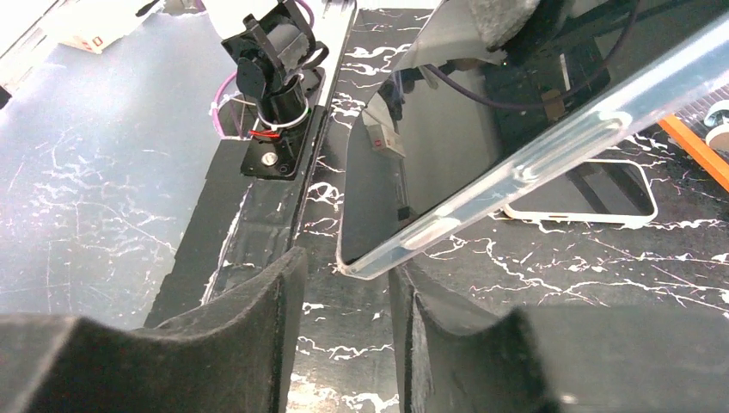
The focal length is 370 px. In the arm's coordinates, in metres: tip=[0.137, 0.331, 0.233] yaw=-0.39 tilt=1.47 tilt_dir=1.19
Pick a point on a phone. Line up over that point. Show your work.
Phone: pixel (601, 193)
Spot straight below the gripper: (372, 367)
Offset right in the image ≈ 0.248 m
Offset up in the image ≈ 0.164 m
Image right, in the arm's axes = (cos(yaw), sin(yaw)) = (cos(-0.39), sin(-0.39)) = (0.925, -0.380)
Image up, in the arm's axes = (-sin(yaw), cos(yaw)) = (0.380, 0.925)
Move = offset right · image right + offset up · image up = 0.248 · (0.925, -0.380) + 0.164 · (0.380, 0.925) = (0.292, 0.057) m
Target = tip + move = (0.137, 0.331) + (0.292, 0.057) = (0.429, 0.388) m
Length of the move = √(0.292² + 0.057²) = 0.298 m
Lined up already (within 0.02 m)? 0.298 ≥ 0.02, so no
